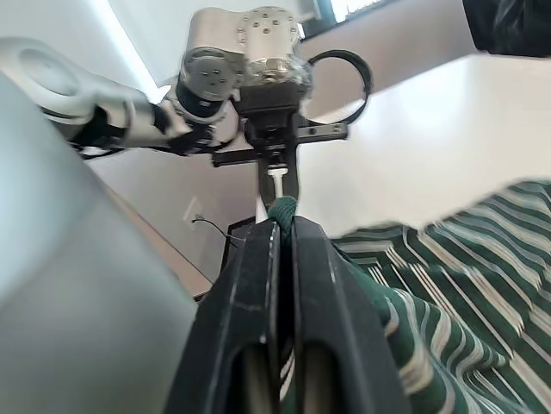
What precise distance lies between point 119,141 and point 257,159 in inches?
7.46

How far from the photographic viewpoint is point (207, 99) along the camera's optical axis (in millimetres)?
298

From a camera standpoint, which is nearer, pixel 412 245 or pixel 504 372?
pixel 504 372

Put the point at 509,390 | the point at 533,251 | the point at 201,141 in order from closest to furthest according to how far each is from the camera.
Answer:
the point at 509,390
the point at 533,251
the point at 201,141

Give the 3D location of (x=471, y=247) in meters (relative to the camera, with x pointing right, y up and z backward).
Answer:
(0.192, -0.027, -0.263)

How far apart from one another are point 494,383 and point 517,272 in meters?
0.101

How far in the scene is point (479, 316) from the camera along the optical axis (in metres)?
0.213

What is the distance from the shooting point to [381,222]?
13.64 inches

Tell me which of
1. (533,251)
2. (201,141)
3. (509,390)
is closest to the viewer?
(509,390)

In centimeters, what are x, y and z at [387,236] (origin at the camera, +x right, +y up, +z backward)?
(13.3, -2.1, -32.3)

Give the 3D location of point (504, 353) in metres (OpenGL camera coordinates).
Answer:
(0.162, -0.096, -0.187)

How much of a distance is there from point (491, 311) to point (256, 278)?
0.786 ft

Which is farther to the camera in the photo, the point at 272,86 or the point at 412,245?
the point at 412,245

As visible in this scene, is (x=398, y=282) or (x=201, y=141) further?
(x=201, y=141)

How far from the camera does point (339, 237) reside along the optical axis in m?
0.360

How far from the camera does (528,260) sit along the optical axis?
22.8 cm

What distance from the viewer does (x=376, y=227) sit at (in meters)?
0.343

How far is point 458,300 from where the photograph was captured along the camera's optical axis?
230mm

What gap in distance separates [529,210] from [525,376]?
0.175m

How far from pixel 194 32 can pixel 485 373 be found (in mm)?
375

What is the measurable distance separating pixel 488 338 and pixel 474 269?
0.221ft

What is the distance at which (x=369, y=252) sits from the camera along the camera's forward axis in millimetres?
316

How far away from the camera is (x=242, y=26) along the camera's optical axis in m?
0.244
